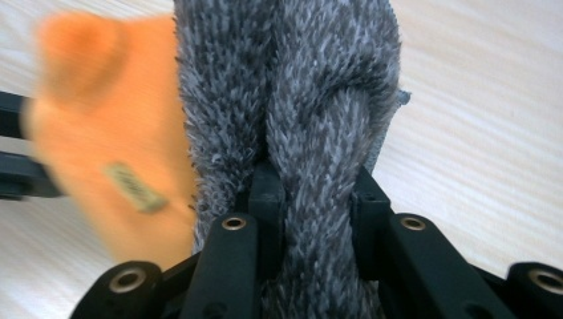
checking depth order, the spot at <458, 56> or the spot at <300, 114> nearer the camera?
the spot at <300, 114>
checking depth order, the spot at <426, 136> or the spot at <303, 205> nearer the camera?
the spot at <303, 205>
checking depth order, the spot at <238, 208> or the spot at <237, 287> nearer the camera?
the spot at <237, 287>
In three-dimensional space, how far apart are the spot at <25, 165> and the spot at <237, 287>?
11.3cm
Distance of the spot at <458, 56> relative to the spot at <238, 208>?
25.8cm
